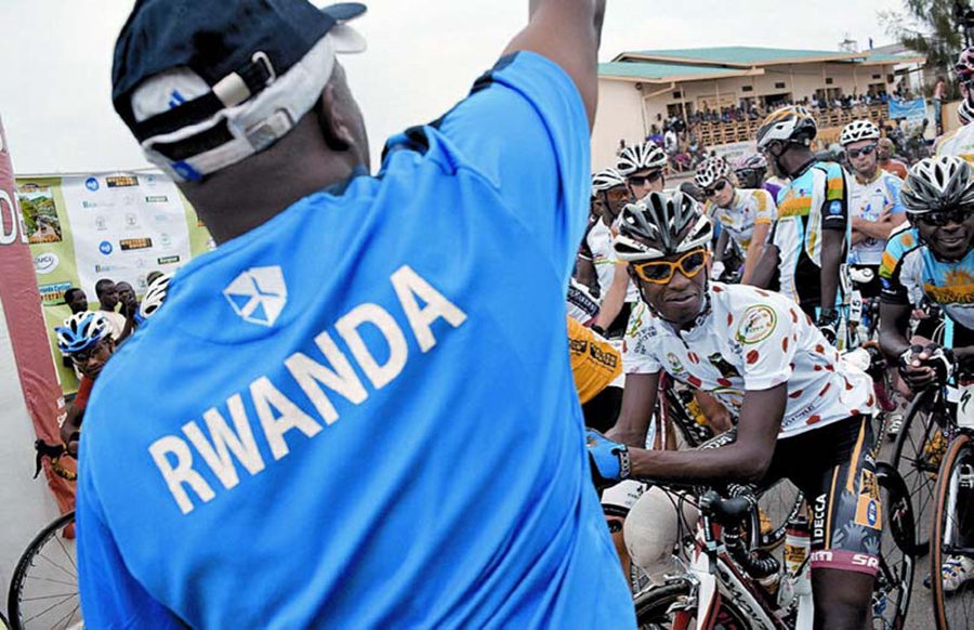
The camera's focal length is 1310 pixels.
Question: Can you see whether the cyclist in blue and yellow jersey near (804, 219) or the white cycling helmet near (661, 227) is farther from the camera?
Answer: the cyclist in blue and yellow jersey

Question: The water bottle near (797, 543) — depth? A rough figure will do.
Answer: about 3.2 metres

